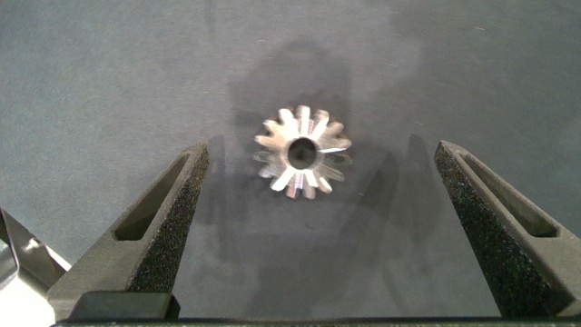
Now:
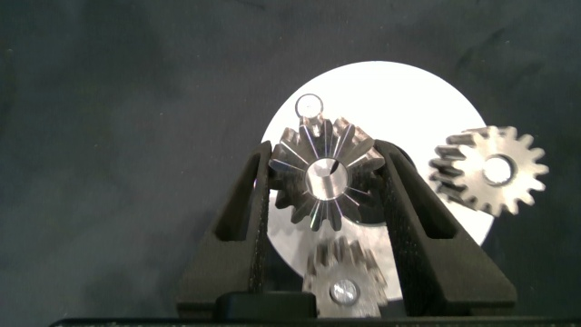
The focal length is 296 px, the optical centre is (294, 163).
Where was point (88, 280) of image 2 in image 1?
out of view
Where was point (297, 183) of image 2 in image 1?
moved
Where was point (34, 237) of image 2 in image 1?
out of view
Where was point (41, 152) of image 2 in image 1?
out of view
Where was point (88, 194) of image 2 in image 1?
out of view
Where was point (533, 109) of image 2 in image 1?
out of view
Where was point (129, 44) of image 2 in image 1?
out of view
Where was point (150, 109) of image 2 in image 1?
out of view
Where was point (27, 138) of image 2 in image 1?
out of view
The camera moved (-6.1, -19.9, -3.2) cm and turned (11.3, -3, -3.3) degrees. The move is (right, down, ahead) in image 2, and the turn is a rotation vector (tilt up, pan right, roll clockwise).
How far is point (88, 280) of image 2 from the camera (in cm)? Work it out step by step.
Same point in image 1: out of view, so can't triangulate
Depth by eye ≈ 19.8 cm
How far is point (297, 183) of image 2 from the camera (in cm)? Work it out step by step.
Same point in image 1: it moved, so can't triangulate
Depth by eye ≈ 10.7 cm
